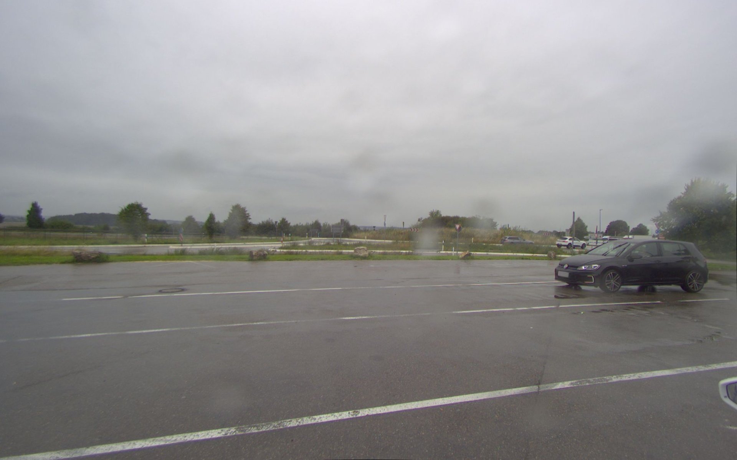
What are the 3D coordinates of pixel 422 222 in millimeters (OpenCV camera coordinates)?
(10667, -2153, 78445)

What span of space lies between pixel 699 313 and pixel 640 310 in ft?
3.17

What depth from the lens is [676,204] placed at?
86.6 feet

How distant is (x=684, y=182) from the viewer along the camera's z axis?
25644 mm

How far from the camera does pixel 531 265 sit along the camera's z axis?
1732cm

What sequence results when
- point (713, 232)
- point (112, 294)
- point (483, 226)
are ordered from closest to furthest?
point (112, 294)
point (713, 232)
point (483, 226)

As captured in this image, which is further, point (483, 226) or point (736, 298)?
point (483, 226)

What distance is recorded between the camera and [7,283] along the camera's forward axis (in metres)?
9.81

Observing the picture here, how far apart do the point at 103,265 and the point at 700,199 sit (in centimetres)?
3285

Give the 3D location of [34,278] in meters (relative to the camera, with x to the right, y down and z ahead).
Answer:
(-9.48, 1.23, 10.62)

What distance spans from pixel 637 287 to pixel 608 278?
3.25 ft

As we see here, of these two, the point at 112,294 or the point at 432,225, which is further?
the point at 432,225

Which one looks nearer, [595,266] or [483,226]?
[595,266]

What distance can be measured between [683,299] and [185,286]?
40.2 feet

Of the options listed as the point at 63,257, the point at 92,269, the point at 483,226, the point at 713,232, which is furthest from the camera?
the point at 483,226

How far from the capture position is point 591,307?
25.6 feet

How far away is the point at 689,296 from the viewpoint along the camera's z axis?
9490mm

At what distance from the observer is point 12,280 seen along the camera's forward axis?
10152 mm

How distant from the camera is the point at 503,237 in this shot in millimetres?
52825

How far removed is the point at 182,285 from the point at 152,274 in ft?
9.53

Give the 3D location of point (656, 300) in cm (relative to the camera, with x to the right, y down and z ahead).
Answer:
(658, 150, 870)

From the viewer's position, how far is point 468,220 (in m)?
73.1

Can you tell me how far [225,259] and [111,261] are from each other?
422cm
